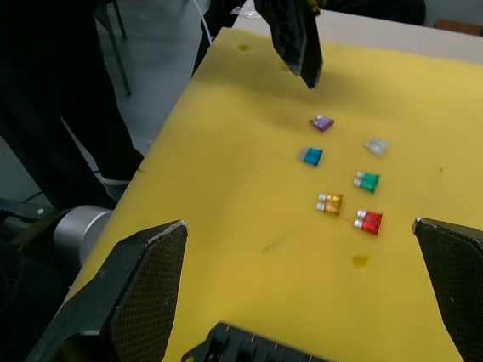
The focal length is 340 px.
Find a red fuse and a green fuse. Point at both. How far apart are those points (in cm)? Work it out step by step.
Red fuse: pixel (367, 221), depth ≈ 26.0 cm
Green fuse: pixel (367, 182), depth ≈ 28.7 cm
Gap across the image ≈ 3.3 cm
Depth gap = 28.7 - 26.0 = 2.7 cm
Distance = sqrt(gap across the image^2 + depth gap^2) = sqrt(3.3^2 + 2.7^2) = 4.3 cm
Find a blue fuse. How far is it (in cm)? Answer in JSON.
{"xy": [310, 155], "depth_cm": 30.1}
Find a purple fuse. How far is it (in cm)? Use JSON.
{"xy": [321, 122], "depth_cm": 32.8}
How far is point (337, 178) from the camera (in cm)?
28.9
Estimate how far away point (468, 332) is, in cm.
7.6
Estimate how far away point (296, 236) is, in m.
0.25
